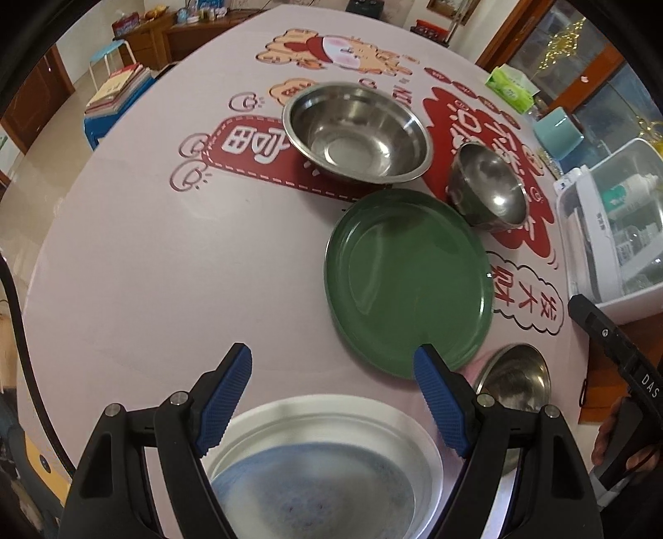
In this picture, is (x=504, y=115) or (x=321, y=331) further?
(x=504, y=115)

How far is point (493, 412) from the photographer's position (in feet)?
0.208

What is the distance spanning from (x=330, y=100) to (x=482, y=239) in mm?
237

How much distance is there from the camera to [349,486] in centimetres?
16.7

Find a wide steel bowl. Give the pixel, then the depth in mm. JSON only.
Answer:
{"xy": [356, 131], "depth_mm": 255}

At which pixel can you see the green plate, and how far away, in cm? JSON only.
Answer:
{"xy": [408, 282], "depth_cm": 22.5}

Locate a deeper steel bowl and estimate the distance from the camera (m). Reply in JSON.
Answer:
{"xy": [487, 189], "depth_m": 0.246}

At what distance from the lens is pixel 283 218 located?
223mm

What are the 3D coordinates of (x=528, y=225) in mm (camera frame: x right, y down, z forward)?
(303, -85, 295)

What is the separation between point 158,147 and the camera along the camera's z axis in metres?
0.219

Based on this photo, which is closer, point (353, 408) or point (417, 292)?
point (353, 408)

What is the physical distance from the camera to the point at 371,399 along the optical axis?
18.0 cm

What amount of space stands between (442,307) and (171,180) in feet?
0.983

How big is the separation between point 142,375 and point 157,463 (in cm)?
8.6

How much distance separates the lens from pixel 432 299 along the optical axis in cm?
22.5

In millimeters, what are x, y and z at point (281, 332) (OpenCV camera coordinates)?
(-39, 40, 199)

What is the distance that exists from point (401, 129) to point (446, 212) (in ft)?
0.344

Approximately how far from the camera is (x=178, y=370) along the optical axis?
0.174 meters

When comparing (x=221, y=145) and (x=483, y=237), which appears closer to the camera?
(x=221, y=145)

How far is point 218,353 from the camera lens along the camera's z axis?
0.185 meters

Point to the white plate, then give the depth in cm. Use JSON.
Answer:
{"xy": [332, 419], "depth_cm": 17.6}
